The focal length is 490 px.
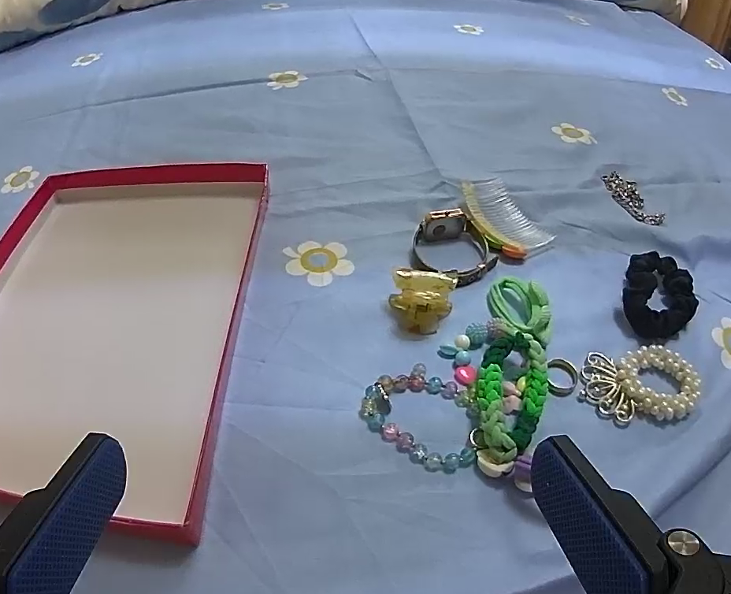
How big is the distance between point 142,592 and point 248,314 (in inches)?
7.05

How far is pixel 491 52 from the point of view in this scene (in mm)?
616

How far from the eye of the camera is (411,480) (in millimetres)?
232

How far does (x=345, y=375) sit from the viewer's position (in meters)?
0.275

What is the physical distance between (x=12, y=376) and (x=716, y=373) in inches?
18.86

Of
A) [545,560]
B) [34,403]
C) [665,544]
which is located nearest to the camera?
[665,544]

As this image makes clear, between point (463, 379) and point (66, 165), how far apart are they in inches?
16.76

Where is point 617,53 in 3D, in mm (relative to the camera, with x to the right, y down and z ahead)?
(451, -425, 693)

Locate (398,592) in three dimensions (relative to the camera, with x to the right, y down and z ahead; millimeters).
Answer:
(17, 133, 191)

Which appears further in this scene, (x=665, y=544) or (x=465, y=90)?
(x=465, y=90)

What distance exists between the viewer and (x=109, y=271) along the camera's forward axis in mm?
322

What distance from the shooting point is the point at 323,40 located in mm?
609

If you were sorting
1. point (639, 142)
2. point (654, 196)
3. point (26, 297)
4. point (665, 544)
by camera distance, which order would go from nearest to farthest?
1. point (665, 544)
2. point (26, 297)
3. point (654, 196)
4. point (639, 142)

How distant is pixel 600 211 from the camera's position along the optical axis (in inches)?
15.61

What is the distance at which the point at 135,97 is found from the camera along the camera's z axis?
1.648 feet

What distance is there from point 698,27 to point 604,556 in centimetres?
239.8

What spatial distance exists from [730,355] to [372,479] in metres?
0.279

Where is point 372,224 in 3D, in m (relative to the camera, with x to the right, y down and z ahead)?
(0.006, -0.055, 0.367)

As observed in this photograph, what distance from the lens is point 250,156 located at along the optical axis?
422mm

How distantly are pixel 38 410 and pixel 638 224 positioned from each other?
0.486 m

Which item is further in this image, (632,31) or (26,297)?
(632,31)

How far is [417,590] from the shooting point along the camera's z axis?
19.1 cm

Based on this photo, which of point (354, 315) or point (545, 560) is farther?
point (354, 315)
